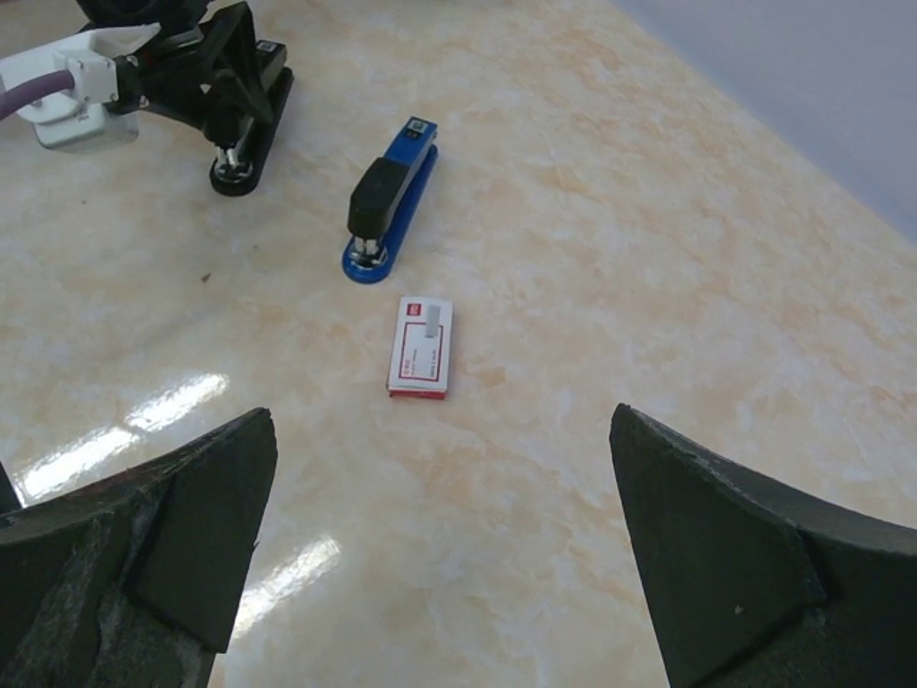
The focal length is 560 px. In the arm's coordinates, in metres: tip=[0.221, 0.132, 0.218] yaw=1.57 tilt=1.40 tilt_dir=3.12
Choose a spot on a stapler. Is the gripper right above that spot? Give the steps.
Stapler: pixel (390, 189)
Going straight down, the gripper lands at: (395, 560)
Error right in the image: about -0.021 m
Error up in the image: about 0.225 m
Image right, in the arm's axes = (cos(yaw), sin(yaw)) = (cos(1.57), sin(1.57)) = (0.001, 1.000)
Image up, in the arm's axes = (-sin(yaw), cos(yaw)) = (-1.000, 0.001)
Move = error right * image right + error up * image up = -0.021 * (0.001, 1.000) + 0.225 * (-1.000, 0.001) = (-0.225, -0.021) m
New position = tip + move = (0.221, 0.132) + (-0.225, -0.021) = (-0.004, 0.111) m
Distance to move = sqrt((-0.225)^2 + (-0.021)^2) = 0.226 m
Lined up (within 0.02 m)? 0.226 >= 0.02, so no
